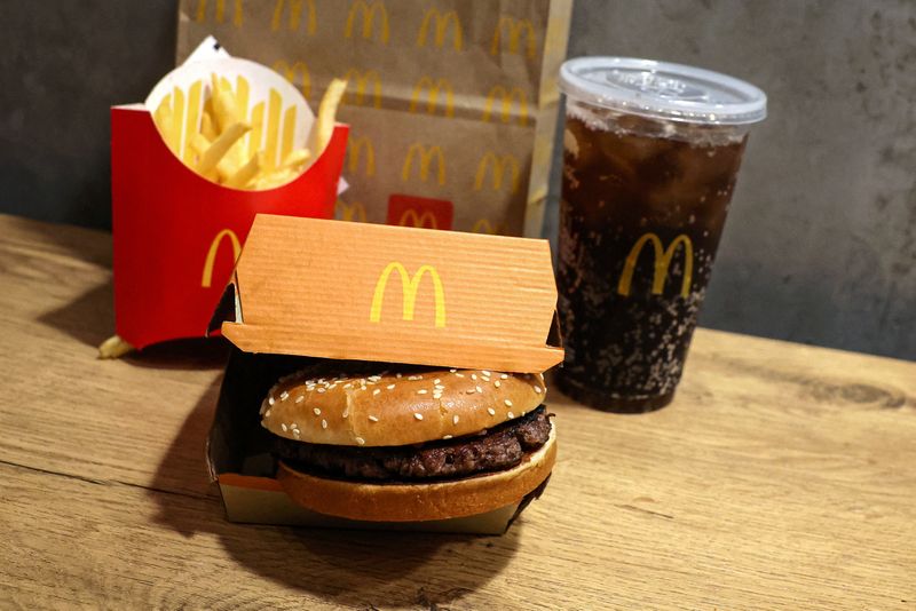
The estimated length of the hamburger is 4.1 inches.
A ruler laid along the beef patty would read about 3.7 inches.
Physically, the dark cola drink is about 5.9 inches in length.
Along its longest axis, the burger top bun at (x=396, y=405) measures 4.1 inches.
